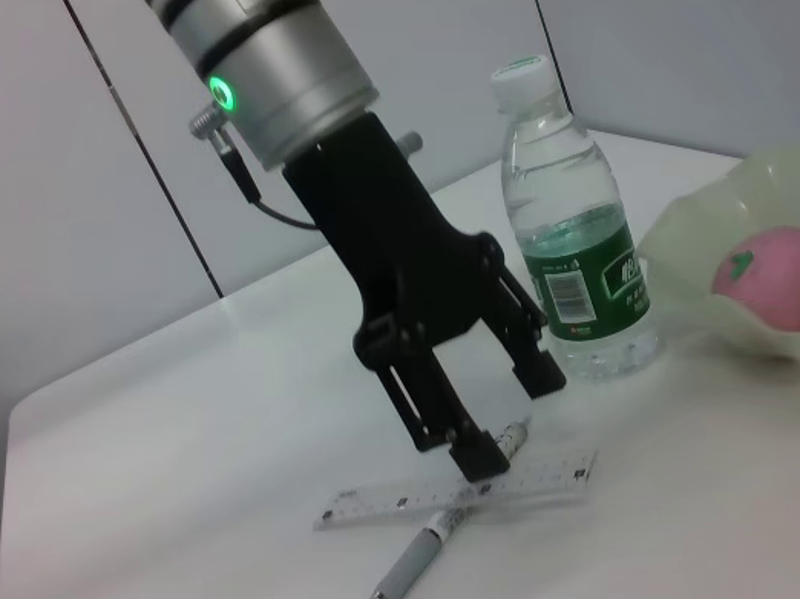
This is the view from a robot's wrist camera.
> What is the longest dimension of the bottle (inches)? Leave out the unit.
7.0
> What does the bottle measure across (inches)? Leave out the unit.
2.3
> Depth reading at the bottle (inches)? Leave out the unit.
19.0
